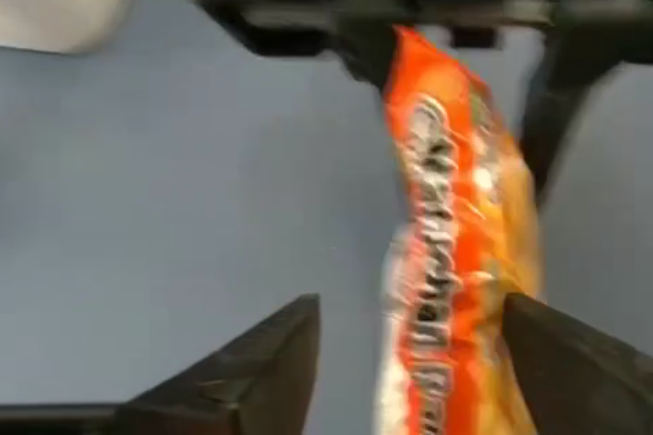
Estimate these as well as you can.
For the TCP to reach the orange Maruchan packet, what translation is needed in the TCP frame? right 0.9 cm, then down 2.0 cm, then back 1.5 cm
